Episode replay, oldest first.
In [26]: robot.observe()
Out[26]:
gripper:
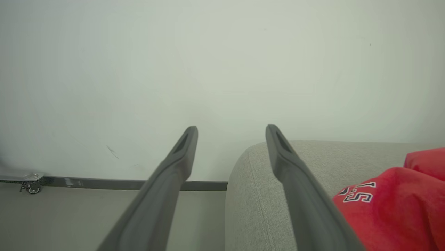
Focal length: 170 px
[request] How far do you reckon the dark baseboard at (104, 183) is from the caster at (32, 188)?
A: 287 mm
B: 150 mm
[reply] A
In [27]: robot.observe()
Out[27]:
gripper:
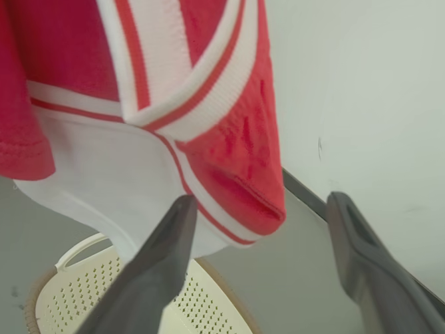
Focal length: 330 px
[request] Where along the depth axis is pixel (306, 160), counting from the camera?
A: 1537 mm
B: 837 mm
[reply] B
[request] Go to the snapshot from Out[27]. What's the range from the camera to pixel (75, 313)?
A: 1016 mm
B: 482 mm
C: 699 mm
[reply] B
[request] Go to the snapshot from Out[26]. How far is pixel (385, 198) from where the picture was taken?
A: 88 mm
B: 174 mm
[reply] B
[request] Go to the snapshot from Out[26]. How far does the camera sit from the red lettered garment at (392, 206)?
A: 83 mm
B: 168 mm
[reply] B
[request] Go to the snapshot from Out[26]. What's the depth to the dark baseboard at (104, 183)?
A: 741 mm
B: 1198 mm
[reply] A
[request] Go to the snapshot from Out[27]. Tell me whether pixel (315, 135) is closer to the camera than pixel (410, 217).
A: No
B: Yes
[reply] A
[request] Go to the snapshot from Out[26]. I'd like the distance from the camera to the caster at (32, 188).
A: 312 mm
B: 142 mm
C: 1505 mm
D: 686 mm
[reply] D
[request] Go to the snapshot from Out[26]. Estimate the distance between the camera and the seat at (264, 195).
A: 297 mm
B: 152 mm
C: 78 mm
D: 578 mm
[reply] A
